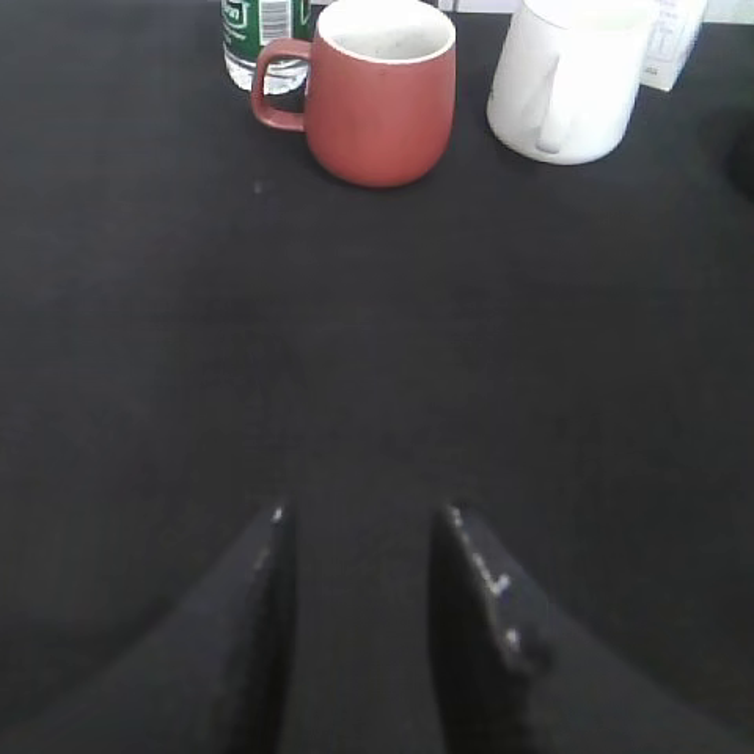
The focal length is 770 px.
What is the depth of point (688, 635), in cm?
29.0
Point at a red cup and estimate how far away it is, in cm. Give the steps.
Position in the image: (374, 121)
Opposite edges: (252, 93), (454, 93)
Size in the image = 454 - 252 = 202 px
Real size ~ 12.2 cm
Distance from the camera = focal length * real size / size in the image = 770 * 12.2 / 202 = 46.5 cm
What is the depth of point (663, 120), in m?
0.53
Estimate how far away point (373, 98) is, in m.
0.42
